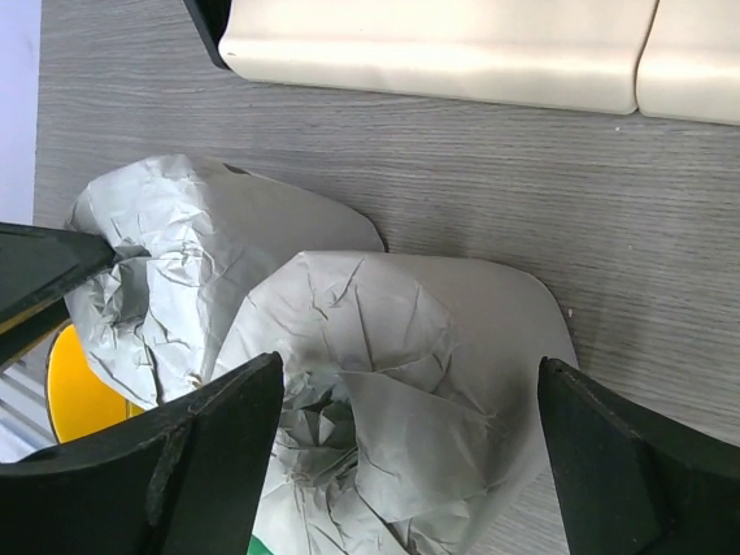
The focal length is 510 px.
Question: I need to line up with the cream board near column 536, row 52. How far sideways?
Answer: right: 4.9 cm

Question: Compute the depth of the cream board near column 536, row 52 in camera coordinates.
Answer: 19.6 cm

